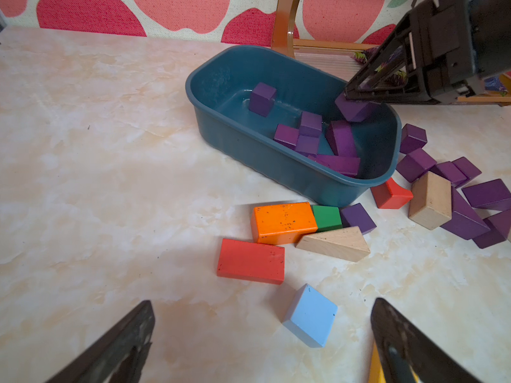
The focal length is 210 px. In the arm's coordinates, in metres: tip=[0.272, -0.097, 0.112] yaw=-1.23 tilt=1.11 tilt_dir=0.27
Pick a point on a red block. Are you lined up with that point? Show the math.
Red block: at (251, 260)
Going straight down, the gripper lands at: (242, 330)
Offset right in the picture ≈ 0.005 m
Offset up in the picture ≈ 0.049 m
Picture right, in the arm's axes = (cos(yaw), sin(yaw)) = (cos(-1.23), sin(-1.23)) = (0.334, -0.942)
Picture up, in the arm's axes = (-sin(yaw), cos(yaw)) = (0.942, 0.334)
Move = offset right * picture right + offset up * picture up = 0.005 * (0.334, -0.942) + 0.049 * (0.942, 0.334) = (0.048, 0.012) m
Goal = tip + move = (0.272, -0.097) + (0.048, 0.012) = (0.320, -0.085) m
Distance to move = sqrt(0.048^2 + 0.012^2) = 0.049 m
Lined up (within 0.02 m)? 0.049 >= 0.02, so no
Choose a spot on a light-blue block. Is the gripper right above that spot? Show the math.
Light-blue block: at (310, 314)
Going straight down, the gripper lands at: (242, 330)
Offset right in the picture ≈ 0.049 m
Offset up in the picture ≈ 0.008 m
Picture right, in the arm's axes = (cos(yaw), sin(yaw)) = (cos(-1.23), sin(-1.23)) = (0.334, -0.942)
Picture up, in the arm's axes = (-sin(yaw), cos(yaw)) = (0.942, 0.334)
Move = offset right * picture right + offset up * picture up = 0.049 * (0.334, -0.942) + 0.008 * (0.942, 0.334) = (0.024, -0.043) m
Goal = tip + move = (0.272, -0.097) + (0.024, -0.043) = (0.296, -0.140) m
Distance to move = sqrt(0.024^2 + (-0.043)^2) = 0.049 m
Lined up (within 0.02 m)? 0.049 >= 0.02, so no
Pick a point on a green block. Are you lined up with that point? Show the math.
Green block: at (326, 217)
Going straight down, the gripper lands at: (242, 330)
Offset right in the picture ≈ 0.082 m
Offset up in the picture ≈ 0.095 m
Picture right, in the arm's axes = (cos(yaw), sin(yaw)) = (cos(-1.23), sin(-1.23)) = (0.334, -0.942)
Picture up, in the arm's axes = (-sin(yaw), cos(yaw)) = (0.942, 0.334)
Move = offset right * picture right + offset up * picture up = 0.082 * (0.334, -0.942) + 0.095 * (0.942, 0.334) = (0.117, -0.046) m
Goal = tip + move = (0.272, -0.097) + (0.117, -0.046) = (0.389, -0.143) m
Distance to move = sqrt(0.117^2 + (-0.046)^2) = 0.126 m
Lined up (within 0.02 m)? 0.126 >= 0.02, so no
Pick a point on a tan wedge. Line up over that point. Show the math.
Tan wedge: at (333, 244)
Going straight down, the gripper lands at: (242, 330)
Offset right in the picture ≈ 0.080 m
Offset up in the picture ≈ 0.063 m
Picture right, in the arm's axes = (cos(yaw), sin(yaw)) = (cos(-1.23), sin(-1.23)) = (0.334, -0.942)
Picture up, in the arm's axes = (-sin(yaw), cos(yaw)) = (0.942, 0.334)
Move = offset right * picture right + offset up * picture up = 0.080 * (0.334, -0.942) + 0.063 * (0.942, 0.334) = (0.086, -0.054) m
Goal = tip + move = (0.272, -0.097) + (0.086, -0.054) = (0.358, -0.151) m
Distance to move = sqrt(0.086^2 + (-0.054)^2) = 0.102 m
Lined up before moving (within 0.02 m)? 0.102 >= 0.02, so no
